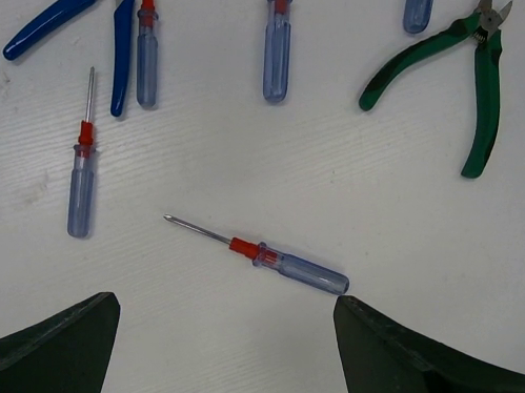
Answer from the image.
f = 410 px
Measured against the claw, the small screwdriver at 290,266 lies right.
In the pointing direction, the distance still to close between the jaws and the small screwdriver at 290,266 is 12 centimeters.
